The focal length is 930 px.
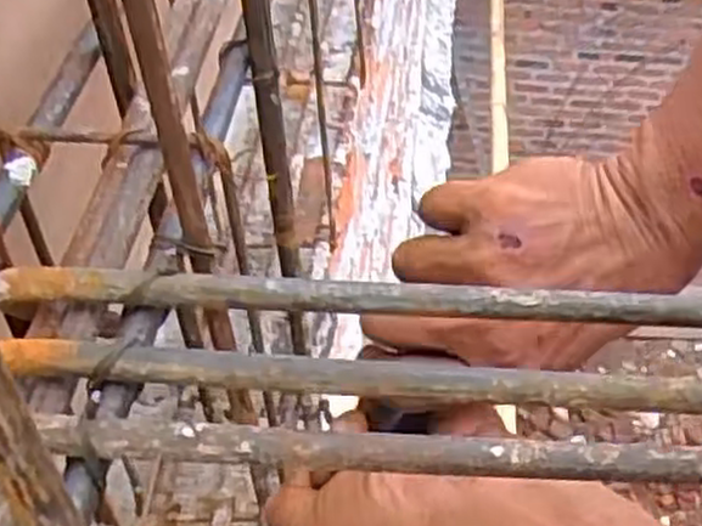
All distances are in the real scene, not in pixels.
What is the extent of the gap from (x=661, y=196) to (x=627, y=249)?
0.023 metres

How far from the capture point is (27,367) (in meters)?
0.261

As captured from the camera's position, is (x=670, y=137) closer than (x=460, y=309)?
No

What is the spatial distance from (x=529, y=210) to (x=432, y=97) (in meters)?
1.646

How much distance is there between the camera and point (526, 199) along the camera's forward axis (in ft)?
1.080

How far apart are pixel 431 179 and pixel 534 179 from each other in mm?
1456

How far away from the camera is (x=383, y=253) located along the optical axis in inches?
45.04

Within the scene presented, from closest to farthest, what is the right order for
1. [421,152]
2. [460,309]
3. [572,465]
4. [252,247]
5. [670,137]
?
[572,465] < [460,309] < [670,137] < [252,247] < [421,152]

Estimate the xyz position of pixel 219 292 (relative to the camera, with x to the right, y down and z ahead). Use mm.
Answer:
(-37, 8, 278)

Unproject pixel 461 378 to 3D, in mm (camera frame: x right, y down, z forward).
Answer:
(30, 31, 250)

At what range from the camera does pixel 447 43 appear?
2150 millimetres

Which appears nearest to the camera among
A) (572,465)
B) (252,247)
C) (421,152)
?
(572,465)

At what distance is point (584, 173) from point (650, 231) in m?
0.033

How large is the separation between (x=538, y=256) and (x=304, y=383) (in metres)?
0.110

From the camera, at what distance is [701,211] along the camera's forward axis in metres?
0.319

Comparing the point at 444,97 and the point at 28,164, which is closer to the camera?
the point at 28,164

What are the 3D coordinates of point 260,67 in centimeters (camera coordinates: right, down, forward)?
(-3.5, -7.9, 38.7)

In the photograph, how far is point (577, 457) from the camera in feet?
0.765

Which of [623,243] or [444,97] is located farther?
[444,97]

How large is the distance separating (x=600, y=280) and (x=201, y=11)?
0.694 ft

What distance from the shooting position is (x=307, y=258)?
2.138ft

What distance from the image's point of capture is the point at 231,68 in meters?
0.379

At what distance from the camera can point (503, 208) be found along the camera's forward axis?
12.97 inches
